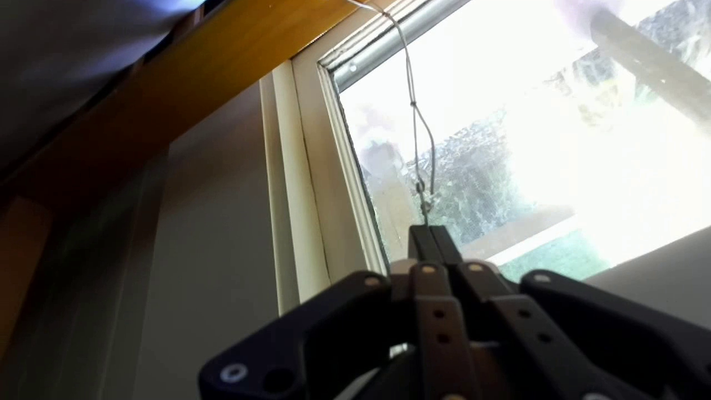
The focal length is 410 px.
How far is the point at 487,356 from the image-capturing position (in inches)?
3.64

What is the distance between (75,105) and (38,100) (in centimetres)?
3.5

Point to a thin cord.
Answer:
[414, 104]

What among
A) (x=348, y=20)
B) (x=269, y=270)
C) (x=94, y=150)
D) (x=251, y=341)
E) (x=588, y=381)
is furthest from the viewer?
(x=348, y=20)

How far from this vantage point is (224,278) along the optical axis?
33.0 cm

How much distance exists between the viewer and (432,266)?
0.129 meters

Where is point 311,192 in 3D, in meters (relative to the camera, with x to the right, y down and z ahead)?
(-0.048, -0.011, 0.420)

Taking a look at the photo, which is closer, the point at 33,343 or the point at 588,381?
the point at 588,381

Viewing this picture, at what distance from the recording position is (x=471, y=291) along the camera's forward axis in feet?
0.381

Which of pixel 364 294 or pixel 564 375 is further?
pixel 364 294

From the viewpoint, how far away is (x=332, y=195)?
40.7 centimetres

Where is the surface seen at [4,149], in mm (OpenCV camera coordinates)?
(-359, -55, 414)

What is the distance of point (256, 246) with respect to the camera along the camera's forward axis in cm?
33.3

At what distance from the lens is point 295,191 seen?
0.392 meters

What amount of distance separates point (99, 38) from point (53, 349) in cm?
32.1

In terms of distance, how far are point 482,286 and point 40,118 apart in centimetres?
47.6

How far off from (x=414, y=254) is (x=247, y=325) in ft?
0.598

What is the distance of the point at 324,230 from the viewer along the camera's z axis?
0.390 m
